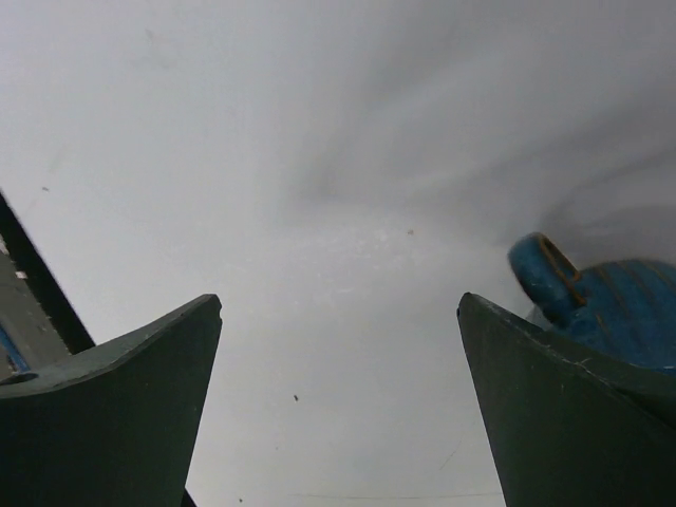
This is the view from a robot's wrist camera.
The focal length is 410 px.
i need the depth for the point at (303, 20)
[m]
0.162 meters or so.

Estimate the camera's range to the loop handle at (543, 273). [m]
About 0.144 meters from the camera.

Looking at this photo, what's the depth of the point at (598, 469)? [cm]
The point at (598, 469) sits about 7.1 centimeters away.

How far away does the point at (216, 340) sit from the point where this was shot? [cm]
Close to 14.4 centimeters.

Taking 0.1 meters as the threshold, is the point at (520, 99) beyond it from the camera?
yes

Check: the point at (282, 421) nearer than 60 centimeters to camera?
yes

